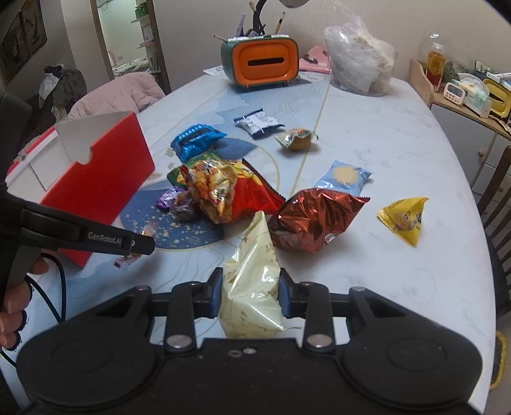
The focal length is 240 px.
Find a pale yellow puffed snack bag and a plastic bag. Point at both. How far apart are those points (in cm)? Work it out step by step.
Pale yellow puffed snack bag: at (251, 313), depth ≈ 10.9 cm
Plastic bag: at (362, 61), depth ≈ 47.3 cm
Offset in the image plane ≈ 54.3 cm
Depth offset = 47.3 - 10.9 = 36.4 cm
Straight-line distance = sqrt(offset in the image plane^2 + depth offset^2) = sqrt(54.3^2 + 36.4^2) = 65.4 cm
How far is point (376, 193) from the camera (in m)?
0.289
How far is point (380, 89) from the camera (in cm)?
52.2
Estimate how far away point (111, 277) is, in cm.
23.8
